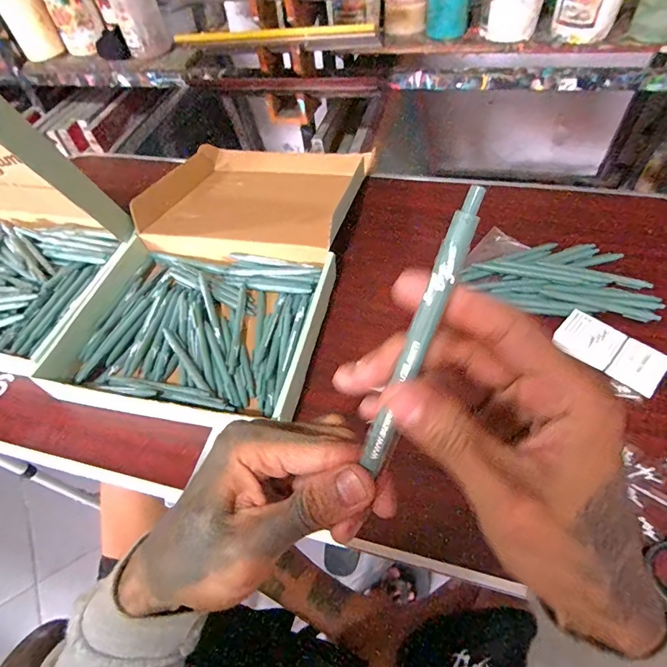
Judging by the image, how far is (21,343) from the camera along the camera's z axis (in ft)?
1.718

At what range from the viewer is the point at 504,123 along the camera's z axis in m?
1.591

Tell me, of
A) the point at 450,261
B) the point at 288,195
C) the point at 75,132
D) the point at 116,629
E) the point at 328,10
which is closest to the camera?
the point at 450,261

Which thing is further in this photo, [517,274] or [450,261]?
[517,274]

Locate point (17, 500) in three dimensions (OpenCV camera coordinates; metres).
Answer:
(-0.839, 0.444, 1.105)

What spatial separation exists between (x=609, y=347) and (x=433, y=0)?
0.758 meters

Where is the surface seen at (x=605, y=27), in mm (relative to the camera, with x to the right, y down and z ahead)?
(484, -544, 740)

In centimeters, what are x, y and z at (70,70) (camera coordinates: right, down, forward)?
(-59.7, -59.7, 94.5)

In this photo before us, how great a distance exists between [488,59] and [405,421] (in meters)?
0.885

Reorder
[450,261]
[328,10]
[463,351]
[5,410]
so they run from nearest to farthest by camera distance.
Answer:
1. [450,261]
2. [463,351]
3. [5,410]
4. [328,10]

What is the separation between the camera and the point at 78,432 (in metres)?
0.502

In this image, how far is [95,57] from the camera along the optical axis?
93.0 centimetres

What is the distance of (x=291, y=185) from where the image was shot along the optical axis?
28.27 inches

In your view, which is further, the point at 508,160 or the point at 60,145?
the point at 508,160

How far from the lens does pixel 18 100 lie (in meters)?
0.998

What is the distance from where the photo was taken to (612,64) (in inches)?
29.23

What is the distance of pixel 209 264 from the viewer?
0.606 meters

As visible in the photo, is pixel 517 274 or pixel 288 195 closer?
pixel 517 274

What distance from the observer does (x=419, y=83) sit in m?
0.804

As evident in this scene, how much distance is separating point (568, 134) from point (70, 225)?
1624 millimetres

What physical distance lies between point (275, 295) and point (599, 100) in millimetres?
1501

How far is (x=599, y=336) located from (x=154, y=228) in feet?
2.043

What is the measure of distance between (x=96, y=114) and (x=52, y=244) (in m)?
0.552
